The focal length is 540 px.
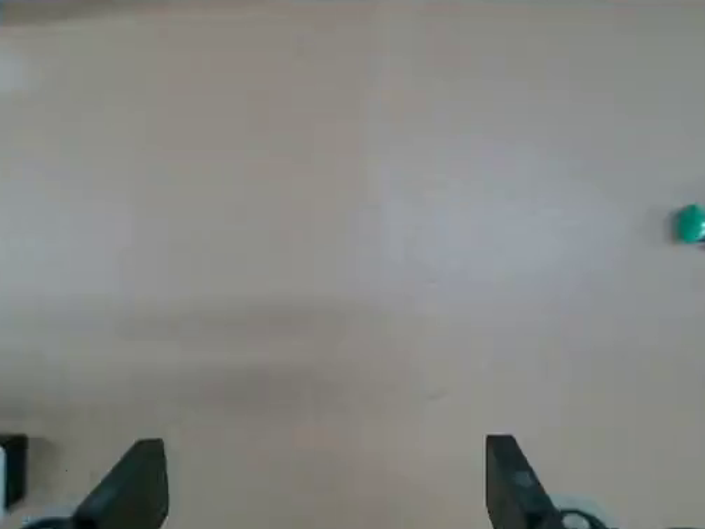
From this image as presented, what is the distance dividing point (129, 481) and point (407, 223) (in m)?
0.49

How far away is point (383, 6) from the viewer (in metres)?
0.59

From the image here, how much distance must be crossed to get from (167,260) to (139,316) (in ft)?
0.23

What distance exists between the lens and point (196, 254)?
0.60 meters

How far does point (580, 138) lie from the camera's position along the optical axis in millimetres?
576

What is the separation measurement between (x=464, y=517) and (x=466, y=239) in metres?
0.30

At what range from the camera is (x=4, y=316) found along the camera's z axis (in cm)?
61.0

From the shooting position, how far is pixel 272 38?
1.943ft

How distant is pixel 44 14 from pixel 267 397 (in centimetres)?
49.7

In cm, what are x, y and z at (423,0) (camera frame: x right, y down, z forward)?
(7.9, -29.0, 58.5)

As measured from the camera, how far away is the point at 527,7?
0.58m

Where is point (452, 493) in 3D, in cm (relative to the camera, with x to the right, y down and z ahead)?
(10.7, 24.6, 58.9)

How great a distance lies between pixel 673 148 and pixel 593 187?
9.6 centimetres

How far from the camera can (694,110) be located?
56.9cm

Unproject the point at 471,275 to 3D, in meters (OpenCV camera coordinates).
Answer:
(0.128, 0.012, 0.584)

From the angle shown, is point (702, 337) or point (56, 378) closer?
point (702, 337)

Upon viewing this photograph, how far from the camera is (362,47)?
1.928ft

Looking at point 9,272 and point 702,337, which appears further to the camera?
point 9,272

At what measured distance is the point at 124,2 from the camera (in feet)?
1.97

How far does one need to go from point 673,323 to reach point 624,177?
164 mm
